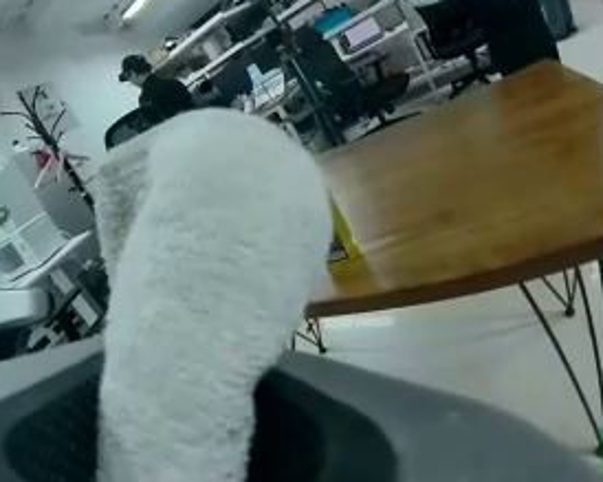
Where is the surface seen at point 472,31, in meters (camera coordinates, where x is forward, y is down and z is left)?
(2.437, -1.576, -1.507)

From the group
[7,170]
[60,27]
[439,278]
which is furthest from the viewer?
[60,27]

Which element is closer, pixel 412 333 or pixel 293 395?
pixel 293 395

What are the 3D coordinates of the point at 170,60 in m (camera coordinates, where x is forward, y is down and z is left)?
(3.524, -2.263, 1.535)

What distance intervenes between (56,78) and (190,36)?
5.609ft

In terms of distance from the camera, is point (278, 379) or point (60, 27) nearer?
point (278, 379)

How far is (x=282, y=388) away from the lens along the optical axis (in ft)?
0.278

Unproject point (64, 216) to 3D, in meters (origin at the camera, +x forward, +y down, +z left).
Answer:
(1.945, -0.115, 1.642)

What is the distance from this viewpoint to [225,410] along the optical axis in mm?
78

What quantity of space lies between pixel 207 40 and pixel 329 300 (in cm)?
414.4

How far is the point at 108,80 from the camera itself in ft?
10.069

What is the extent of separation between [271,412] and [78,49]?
4.229 metres

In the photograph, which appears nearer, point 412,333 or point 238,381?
point 238,381

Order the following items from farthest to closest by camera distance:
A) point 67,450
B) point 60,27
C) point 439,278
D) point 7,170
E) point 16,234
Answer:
point 60,27 > point 7,170 > point 16,234 > point 439,278 > point 67,450

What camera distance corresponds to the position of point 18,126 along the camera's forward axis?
207.7cm

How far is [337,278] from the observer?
48.2 centimetres

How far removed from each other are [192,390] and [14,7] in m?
3.710

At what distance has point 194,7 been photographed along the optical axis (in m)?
3.691

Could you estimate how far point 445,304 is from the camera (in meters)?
1.398

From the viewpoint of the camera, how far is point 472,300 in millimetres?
1344

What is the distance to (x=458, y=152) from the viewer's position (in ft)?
1.971

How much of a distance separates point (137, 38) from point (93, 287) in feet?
11.788

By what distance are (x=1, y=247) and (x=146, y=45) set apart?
370.5cm
